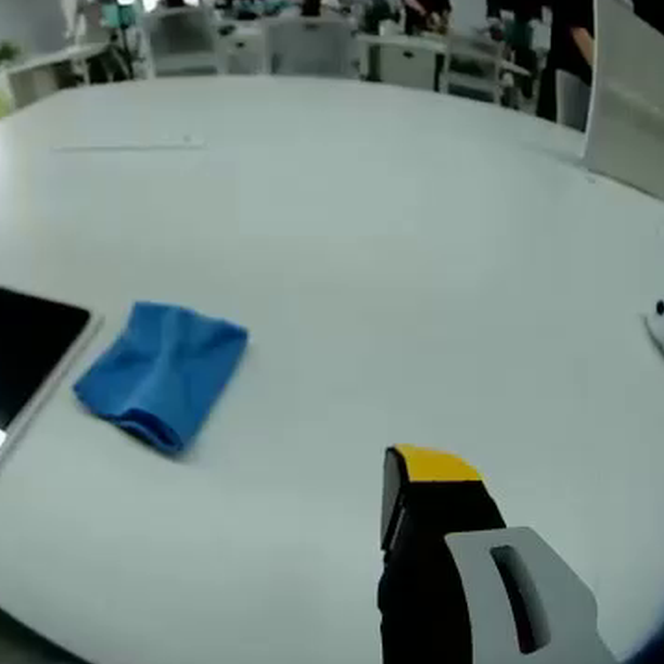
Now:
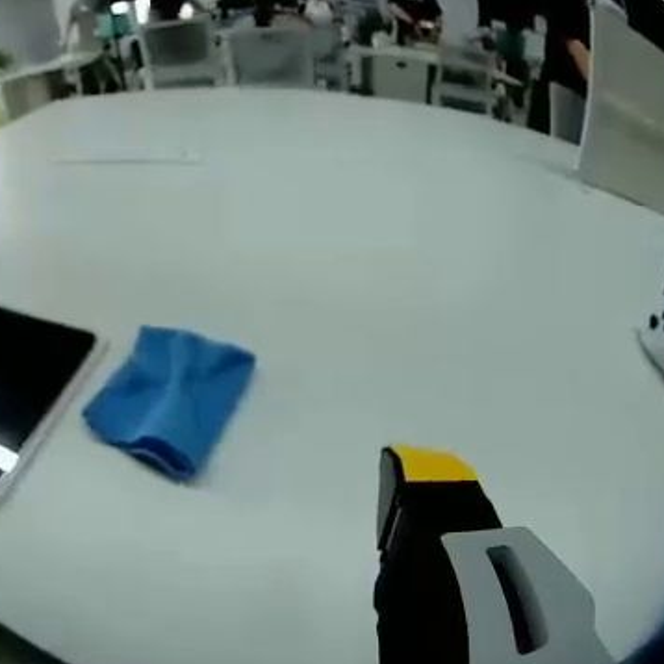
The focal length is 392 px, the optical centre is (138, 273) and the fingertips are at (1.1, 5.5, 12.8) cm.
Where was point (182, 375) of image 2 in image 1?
[173, 350]
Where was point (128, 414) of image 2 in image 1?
[118, 387]
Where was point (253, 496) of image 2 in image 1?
[243, 473]
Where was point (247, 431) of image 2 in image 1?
[239, 407]
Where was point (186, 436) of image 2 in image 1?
[175, 410]
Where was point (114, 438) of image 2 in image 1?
[103, 411]
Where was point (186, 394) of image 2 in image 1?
[176, 369]
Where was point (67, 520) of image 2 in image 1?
[55, 493]
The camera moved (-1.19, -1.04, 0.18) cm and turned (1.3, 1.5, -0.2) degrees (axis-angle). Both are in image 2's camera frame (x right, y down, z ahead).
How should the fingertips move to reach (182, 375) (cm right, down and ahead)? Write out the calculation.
Match in image 1: (173, 350)
Lens distortion: small
Without the rotation = (173, 350) rotated by (-1.3, -1.5, 0.2) degrees = (163, 359)
Parallax in x = 163 − 182 = -19 px
Pixels from centre = 163 − 138 = 25 px
Depth = (focal length × move right − pixels from centre × move ahead) ÷ parallax = (392 × (-1.19) − 25 × 0.18) ÷ (-19) = (-466.48 − 4.5) ÷ (-19) = -470.98 ÷ (-19) = 24.8 cm
Right of the camera ≈ 2.9 cm
Down from the camera ≈ 6.6 cm
Offset = (right, down, depth) − fingertips = (2.9, 6.6, 24.8) − (1.1, 5.5, 12.8) = (1.8, 1.1, 12.0) cm
Between the fingers? no
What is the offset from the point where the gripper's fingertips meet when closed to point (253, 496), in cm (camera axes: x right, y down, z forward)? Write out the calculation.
Match in image 1: (243, 473)
Lens distortion: too large to triangulate
Depth ≈ 18.3 cm
Right of the camera ≈ 6.3 cm
Down from the camera ≈ 12.2 cm
Offset = (right, down, depth) − fingertips = (6.3, 12.2, 18.3) − (1.1, 5.5, 12.8) = (5.2, 6.7, 5.5) cm
Between the fingers? no
